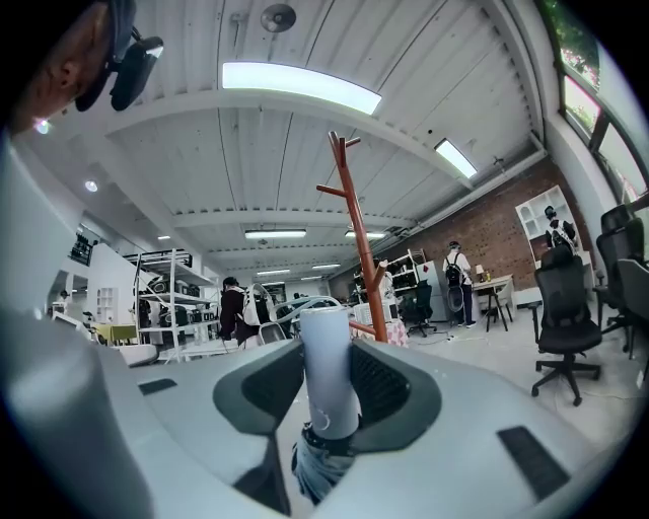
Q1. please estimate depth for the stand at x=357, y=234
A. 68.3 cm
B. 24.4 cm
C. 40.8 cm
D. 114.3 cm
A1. C

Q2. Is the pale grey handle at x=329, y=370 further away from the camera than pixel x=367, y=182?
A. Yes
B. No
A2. B

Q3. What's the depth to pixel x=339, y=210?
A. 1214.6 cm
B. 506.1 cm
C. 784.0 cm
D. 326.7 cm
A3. D

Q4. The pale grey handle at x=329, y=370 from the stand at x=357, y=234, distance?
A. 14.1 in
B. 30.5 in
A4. A

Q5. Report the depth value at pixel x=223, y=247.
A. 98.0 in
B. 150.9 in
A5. B

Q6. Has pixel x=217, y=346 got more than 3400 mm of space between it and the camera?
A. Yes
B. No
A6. B

